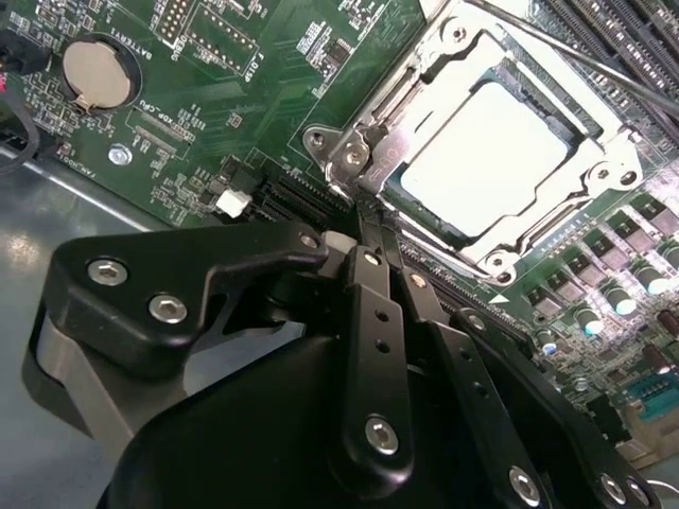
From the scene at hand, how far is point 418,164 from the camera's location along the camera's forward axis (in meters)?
0.138

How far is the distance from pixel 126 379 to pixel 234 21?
0.104 meters

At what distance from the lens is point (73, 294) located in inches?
2.55

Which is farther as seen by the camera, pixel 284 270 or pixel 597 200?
pixel 597 200

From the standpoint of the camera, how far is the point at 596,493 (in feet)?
0.243

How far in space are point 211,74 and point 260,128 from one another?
22 millimetres

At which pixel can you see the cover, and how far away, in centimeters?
(425,81), 12.5 centimeters

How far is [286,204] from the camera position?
152 mm

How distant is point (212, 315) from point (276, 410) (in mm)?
32

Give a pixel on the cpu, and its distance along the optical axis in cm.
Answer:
(487, 158), 13.5 cm

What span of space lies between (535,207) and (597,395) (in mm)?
127

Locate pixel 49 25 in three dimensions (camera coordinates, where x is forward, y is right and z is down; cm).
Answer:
(12.4, -8.6, -6.8)

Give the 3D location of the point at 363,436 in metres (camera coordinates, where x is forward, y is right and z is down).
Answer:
(0.061, 0.004, 0.027)

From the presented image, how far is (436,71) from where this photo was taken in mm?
123

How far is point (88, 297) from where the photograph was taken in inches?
2.56

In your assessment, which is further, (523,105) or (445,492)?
(523,105)

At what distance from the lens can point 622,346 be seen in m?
0.192

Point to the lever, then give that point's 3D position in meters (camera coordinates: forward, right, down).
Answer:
(574, 54), at (0.123, 0.070, -0.059)

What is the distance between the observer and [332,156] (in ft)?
0.461

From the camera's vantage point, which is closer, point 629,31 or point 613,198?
point 629,31
